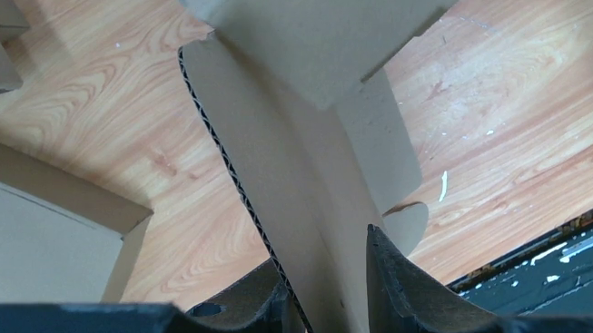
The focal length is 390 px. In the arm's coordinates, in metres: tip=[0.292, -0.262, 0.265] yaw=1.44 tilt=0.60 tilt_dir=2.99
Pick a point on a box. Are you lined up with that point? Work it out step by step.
Box: pixel (3, 14)
Where the gripper would land if lowered straight down: (336, 129)
Error right in the image ≈ -0.284 m
Error up in the image ≈ 0.101 m
Image right, in the arm's axes = (cos(yaw), sin(yaw)) = (cos(1.44), sin(1.44)) = (0.130, 0.991)
Image up, in the arm's axes = (-sin(yaw), cos(yaw)) = (-0.991, 0.130)
Move = error right · image right + error up · image up = -0.284 · (0.130, 0.991) + 0.101 · (-0.991, 0.130) = (-0.137, -0.268) m
Goal = tip + move = (0.292, -0.262) + (-0.137, -0.268) = (0.155, -0.530) m
Length of the move = √((-0.137)² + (-0.268)²) = 0.301 m
Lined up (within 0.02 m)? 0.301 ≥ 0.02, so no
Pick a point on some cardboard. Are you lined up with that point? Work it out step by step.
Cardboard: pixel (48, 233)
Where the gripper would land if lowered straight down: (336, 129)
Error right in the image ≈ -0.263 m
Error up in the image ≈ -0.087 m
Image right, in the arm's axes = (cos(yaw), sin(yaw)) = (cos(1.44), sin(1.44)) = (0.130, 0.991)
Image up, in the arm's axes = (-sin(yaw), cos(yaw)) = (-0.991, 0.130)
Move = error right · image right + error up · image up = -0.263 · (0.130, 0.991) + (-0.087) · (-0.991, 0.130) = (0.052, -0.272) m
Goal = tip + move = (0.292, -0.262) + (0.052, -0.272) = (0.344, -0.534) m
Length of the move = √(0.052² + (-0.272)²) = 0.277 m
Lined up (within 0.02 m)? 0.277 ≥ 0.02, so no
